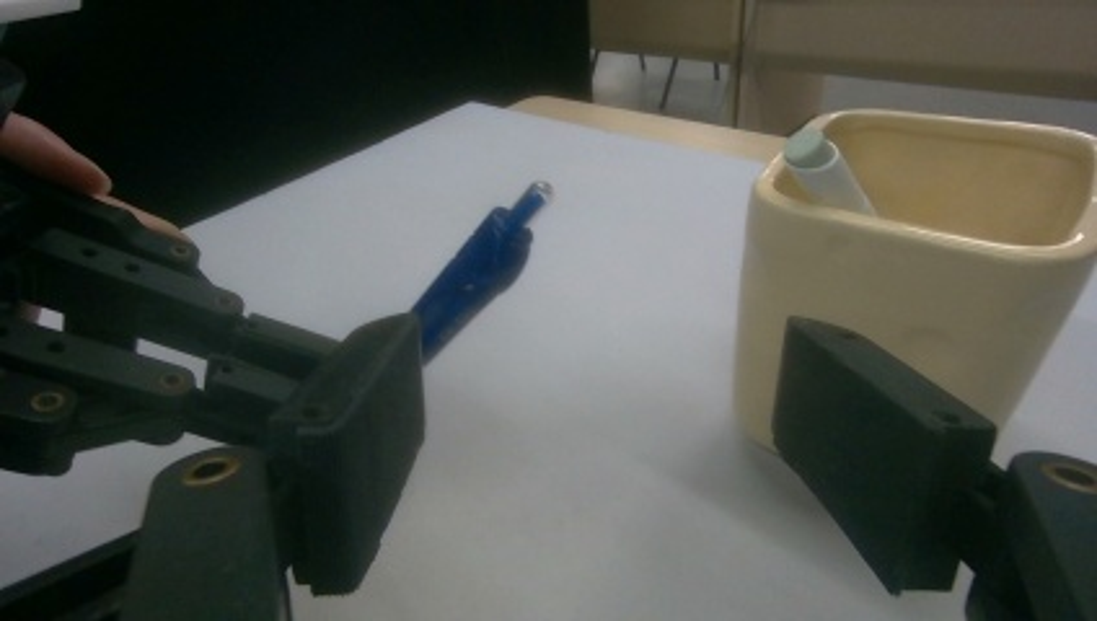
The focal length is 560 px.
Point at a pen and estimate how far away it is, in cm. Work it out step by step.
Location: (479, 272)
Edges: (461, 251), (505, 287)
Size in the image = sqrt((505 - 461)^2 + (287 - 251)^2) = 57 px
True size: about 1.3 cm
Depth = focal length * true size / size in the image = 560 * 1.3 / 57 = 12.8 cm
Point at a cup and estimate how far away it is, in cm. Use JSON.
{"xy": [904, 260], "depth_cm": 14.3}
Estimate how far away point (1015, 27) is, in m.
1.241
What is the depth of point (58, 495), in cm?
25.3
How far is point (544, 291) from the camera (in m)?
0.328
